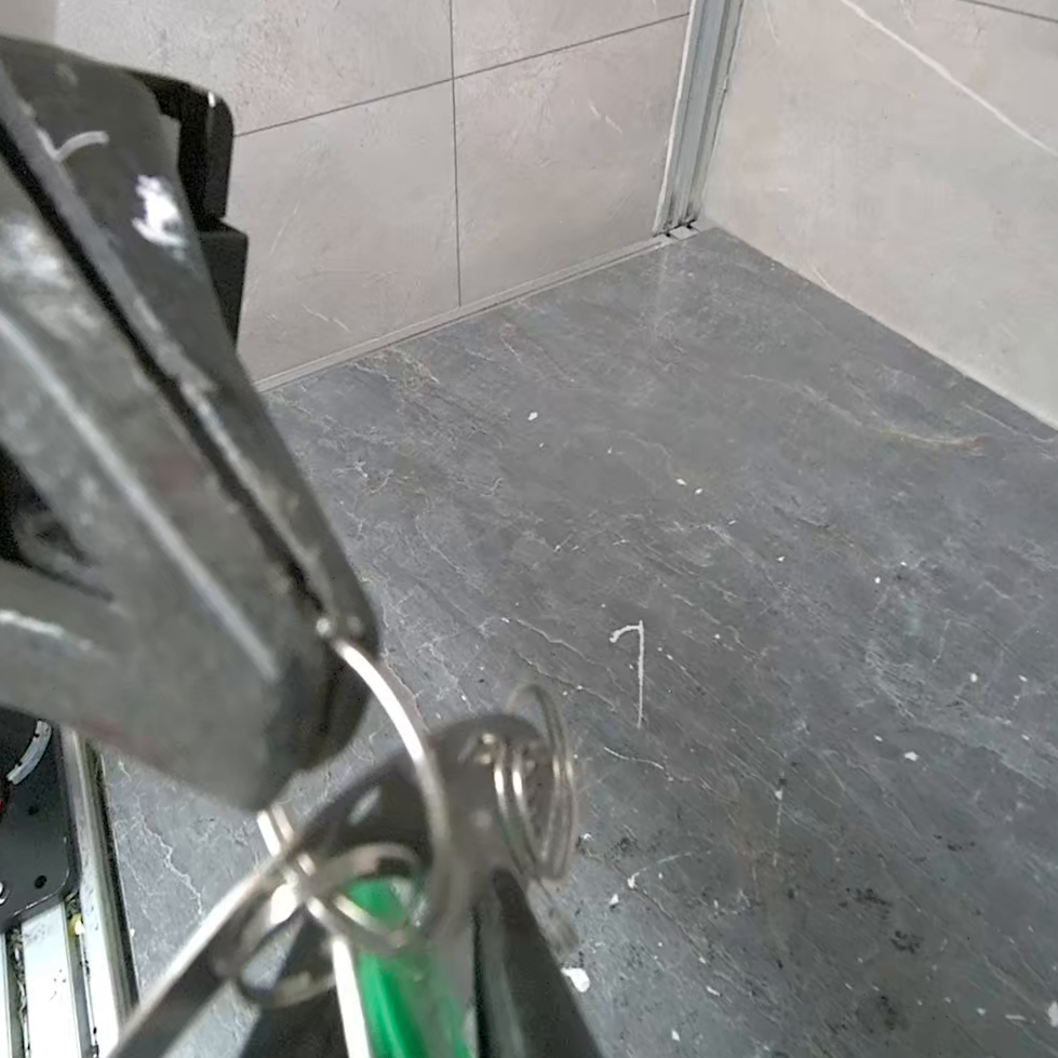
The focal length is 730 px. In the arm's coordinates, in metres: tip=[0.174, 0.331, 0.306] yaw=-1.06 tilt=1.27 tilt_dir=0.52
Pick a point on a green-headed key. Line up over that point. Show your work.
Green-headed key: at (404, 982)
Where the gripper would land: (412, 903)
Error right in the image ≈ 0.000 m
Error up in the image ≈ -0.013 m
Image right, in the arm's axes = (cos(yaw), sin(yaw)) = (cos(-1.06), sin(-1.06)) = (0.489, -0.872)
Image up, in the arm's axes = (-sin(yaw), cos(yaw)) = (0.872, 0.489)
Move = error right × image right + error up × image up = 0.000 × (0.489, -0.872) + (-0.013) × (0.872, 0.489) = (-0.011, -0.006) m
Target = tip + move = (0.174, 0.331) + (-0.011, -0.006) = (0.163, 0.325) m
Distance to move = √((-0.011)² + (-0.006)²) = 0.013 m
Lined up already (within 0.02 m)? 0.013 < 0.02, so yes
